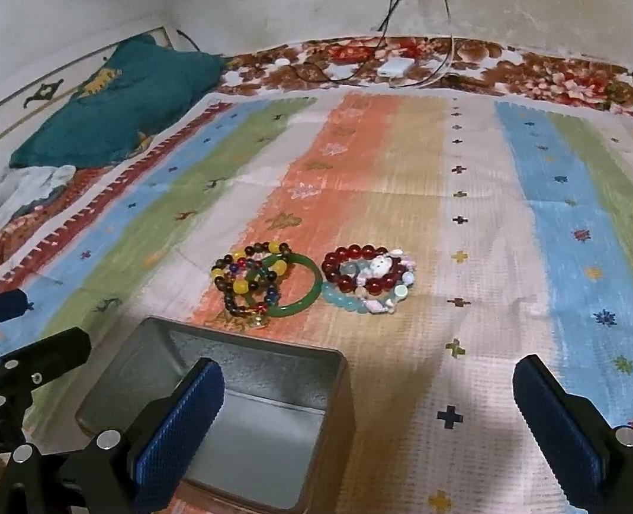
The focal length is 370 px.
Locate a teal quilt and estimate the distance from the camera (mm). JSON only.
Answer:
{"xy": [127, 108], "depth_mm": 716}

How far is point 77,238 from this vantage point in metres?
0.46

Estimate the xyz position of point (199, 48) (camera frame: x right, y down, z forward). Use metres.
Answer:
(-0.474, -0.787, 1.178)

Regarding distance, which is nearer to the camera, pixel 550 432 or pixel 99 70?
pixel 550 432

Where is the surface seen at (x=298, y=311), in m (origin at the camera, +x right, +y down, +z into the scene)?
(-0.016, 0.046, 0.307)

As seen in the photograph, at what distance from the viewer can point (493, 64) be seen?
2.577 ft

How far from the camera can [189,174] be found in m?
0.56

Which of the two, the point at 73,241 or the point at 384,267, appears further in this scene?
the point at 73,241

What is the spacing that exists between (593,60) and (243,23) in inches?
45.38

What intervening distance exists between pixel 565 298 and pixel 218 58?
1142 millimetres

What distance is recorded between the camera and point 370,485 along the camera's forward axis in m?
0.18

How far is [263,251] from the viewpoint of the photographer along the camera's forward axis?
371 mm

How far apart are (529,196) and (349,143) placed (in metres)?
0.29

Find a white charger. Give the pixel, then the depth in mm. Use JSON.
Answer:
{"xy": [396, 68], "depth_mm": 859}

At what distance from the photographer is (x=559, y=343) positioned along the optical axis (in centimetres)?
22.7

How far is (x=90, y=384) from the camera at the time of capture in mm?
259

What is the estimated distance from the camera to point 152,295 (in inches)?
13.46

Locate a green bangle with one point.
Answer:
(311,284)

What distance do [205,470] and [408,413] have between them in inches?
5.48

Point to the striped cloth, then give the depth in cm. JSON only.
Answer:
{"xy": [582, 207], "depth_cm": 35.2}

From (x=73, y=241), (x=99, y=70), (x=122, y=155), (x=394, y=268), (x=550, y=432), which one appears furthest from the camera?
(x=99, y=70)
